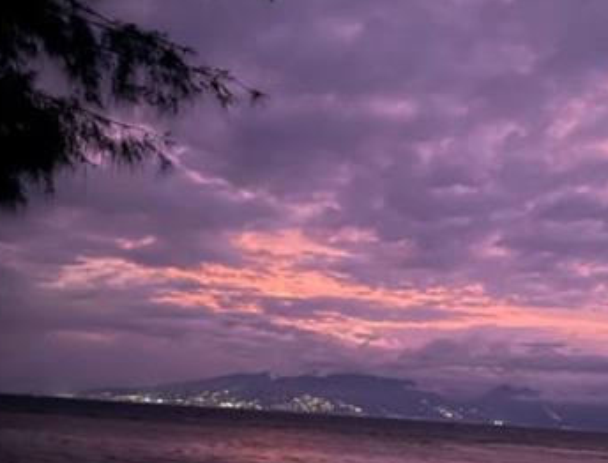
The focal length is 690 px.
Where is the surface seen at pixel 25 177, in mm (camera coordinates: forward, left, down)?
(4976, 1789, -330)

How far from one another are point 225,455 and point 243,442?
49.3 feet

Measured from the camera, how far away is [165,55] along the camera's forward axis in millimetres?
4986

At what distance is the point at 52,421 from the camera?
74949 mm

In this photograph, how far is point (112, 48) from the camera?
4924 mm

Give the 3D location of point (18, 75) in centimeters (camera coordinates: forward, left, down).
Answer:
(482, 175, -96)

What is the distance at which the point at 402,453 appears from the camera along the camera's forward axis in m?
55.1

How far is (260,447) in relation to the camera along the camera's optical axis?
50.8 metres

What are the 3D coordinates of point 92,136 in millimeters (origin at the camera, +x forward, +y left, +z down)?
(5048, 1383, -616)

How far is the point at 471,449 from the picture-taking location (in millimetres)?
65372

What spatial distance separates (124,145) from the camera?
5.12 meters

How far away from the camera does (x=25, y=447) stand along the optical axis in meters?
39.1

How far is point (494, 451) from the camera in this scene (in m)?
64.5
